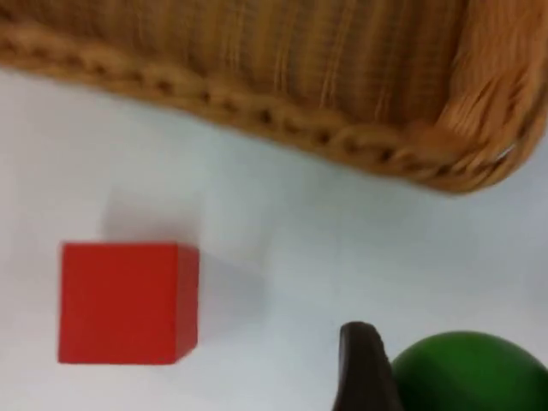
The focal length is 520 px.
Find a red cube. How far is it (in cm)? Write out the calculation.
Position in the image: (127, 303)
Endpoints: (127, 363), (130, 243)
Apparent size = sqrt((130 - 127)^2 + (363 - 243)^2) = 120 px
Physical size ≈ 4.7 cm
Depth = focal length * physical size / apparent size = 520 * 4.7 / 120 = 20.4 cm
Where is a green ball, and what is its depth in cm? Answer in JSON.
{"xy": [467, 373], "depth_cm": 10.9}
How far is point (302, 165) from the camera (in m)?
0.257
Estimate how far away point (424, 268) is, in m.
0.252
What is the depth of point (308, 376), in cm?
24.9
